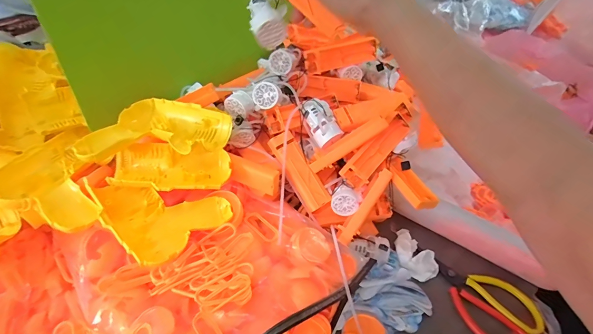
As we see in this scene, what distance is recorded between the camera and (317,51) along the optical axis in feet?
1.491

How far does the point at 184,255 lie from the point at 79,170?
16.0 cm

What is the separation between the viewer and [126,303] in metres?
0.323

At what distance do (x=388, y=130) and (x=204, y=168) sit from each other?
24.3 cm

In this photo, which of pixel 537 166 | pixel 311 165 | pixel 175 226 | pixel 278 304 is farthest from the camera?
pixel 311 165

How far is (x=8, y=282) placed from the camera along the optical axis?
0.337 meters

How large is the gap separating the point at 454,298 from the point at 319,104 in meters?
0.300

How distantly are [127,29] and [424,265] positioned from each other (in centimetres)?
66.2

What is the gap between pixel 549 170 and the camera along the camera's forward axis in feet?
0.768

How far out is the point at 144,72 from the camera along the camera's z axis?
0.644m

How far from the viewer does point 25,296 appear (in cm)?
33.3

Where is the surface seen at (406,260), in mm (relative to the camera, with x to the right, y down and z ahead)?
(146, 124, 426)

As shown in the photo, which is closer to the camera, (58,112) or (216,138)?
(216,138)

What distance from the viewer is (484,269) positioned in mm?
449

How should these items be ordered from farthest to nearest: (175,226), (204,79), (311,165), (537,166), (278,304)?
1. (204,79)
2. (311,165)
3. (175,226)
4. (278,304)
5. (537,166)

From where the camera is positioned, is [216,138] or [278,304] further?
[216,138]

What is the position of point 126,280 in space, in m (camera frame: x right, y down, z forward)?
(-0.181, 0.121, 0.342)

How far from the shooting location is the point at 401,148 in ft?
1.407

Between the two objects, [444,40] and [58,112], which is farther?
[58,112]

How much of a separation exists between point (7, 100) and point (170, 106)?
0.697 ft

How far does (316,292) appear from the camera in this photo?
344mm

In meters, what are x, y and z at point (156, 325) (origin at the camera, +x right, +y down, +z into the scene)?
(-0.129, 0.147, 0.298)

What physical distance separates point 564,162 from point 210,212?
1.132 ft
